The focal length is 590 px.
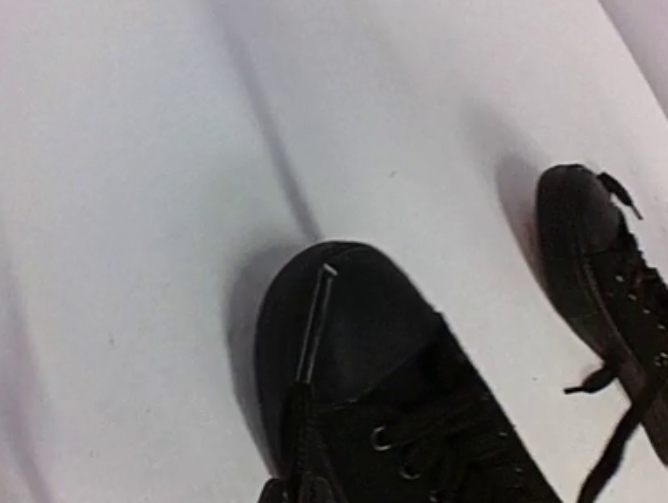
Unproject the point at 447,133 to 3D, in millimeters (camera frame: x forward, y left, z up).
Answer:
(350, -69, 70)

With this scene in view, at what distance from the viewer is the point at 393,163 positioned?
12.33 inches

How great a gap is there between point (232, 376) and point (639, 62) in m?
0.660

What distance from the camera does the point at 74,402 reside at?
18.4 cm

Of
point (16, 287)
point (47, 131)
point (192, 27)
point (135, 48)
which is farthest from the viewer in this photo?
point (192, 27)

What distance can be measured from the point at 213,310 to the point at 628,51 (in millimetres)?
623

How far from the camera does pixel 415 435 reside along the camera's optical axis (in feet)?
0.667

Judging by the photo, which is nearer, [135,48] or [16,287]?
[16,287]

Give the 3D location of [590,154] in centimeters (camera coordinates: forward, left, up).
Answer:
(45.3, -21.1, 7.6)

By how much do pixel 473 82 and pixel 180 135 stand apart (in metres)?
0.228

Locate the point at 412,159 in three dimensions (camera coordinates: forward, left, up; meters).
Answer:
(0.324, -0.044, 0.050)

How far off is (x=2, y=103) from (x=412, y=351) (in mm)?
185

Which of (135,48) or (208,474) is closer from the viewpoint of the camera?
(208,474)

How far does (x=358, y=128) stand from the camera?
30.8 centimetres

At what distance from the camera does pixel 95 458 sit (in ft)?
0.593

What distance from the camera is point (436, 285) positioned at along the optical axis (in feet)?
0.978

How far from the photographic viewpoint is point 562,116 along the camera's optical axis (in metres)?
0.450

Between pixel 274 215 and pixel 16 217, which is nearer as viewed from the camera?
pixel 16 217

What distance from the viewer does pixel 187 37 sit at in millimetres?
266

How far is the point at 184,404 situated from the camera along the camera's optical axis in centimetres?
20.5

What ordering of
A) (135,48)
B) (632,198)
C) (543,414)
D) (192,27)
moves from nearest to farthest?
(135,48) < (192,27) < (543,414) < (632,198)

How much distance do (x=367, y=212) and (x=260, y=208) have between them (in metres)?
0.059

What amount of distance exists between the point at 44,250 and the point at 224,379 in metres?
0.081
